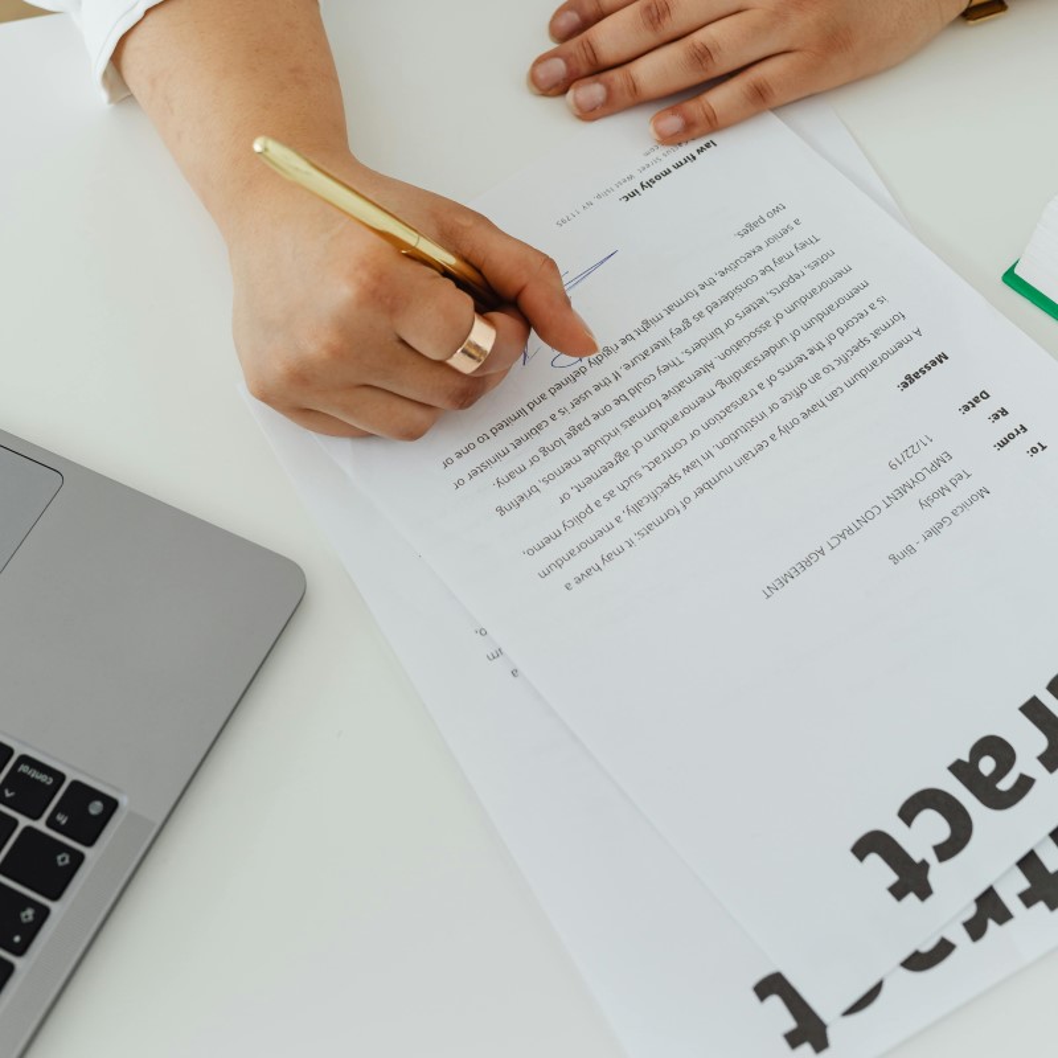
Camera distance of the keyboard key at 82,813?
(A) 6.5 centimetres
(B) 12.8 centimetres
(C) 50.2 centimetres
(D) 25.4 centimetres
(C)
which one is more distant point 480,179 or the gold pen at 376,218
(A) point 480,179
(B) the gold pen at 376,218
(A)
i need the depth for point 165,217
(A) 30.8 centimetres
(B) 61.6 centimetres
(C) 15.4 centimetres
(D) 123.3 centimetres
(B)
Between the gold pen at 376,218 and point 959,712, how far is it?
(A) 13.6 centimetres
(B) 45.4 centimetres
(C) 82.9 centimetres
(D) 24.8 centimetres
(D)
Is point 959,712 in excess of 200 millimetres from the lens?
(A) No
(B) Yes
(B)
